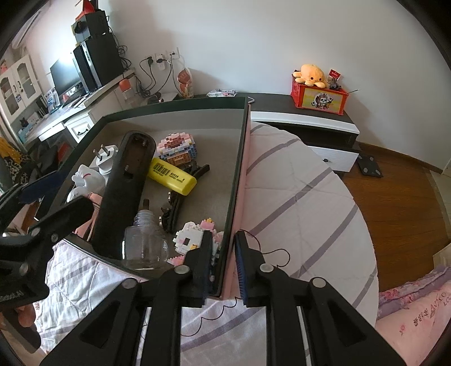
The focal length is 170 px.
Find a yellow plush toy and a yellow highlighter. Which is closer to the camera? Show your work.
Yellow plush toy: pixel (310, 75), depth ≈ 69.0 cm
Yellow highlighter: pixel (162, 172), depth ≈ 18.4 cm
Depths: 18.4 < 69.0
Answer: yellow highlighter
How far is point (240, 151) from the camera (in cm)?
15.3
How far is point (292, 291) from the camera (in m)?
0.061
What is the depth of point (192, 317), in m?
0.119
